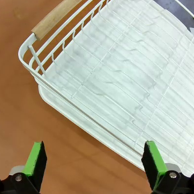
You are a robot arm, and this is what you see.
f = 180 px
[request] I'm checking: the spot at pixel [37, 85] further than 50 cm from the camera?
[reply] No
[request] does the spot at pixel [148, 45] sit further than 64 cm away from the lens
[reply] No
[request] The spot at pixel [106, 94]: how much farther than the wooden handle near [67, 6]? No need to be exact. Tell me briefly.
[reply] It's 11 cm deeper.
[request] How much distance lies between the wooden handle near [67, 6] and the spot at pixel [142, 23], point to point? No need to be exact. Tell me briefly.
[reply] About 20 cm.
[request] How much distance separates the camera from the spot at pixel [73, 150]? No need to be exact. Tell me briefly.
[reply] It's roughly 29 cm from the lens.
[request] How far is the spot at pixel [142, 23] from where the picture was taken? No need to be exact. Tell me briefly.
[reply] I'd say 34 cm.
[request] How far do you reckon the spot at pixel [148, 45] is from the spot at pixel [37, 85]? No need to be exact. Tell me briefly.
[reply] They're about 23 cm apart.
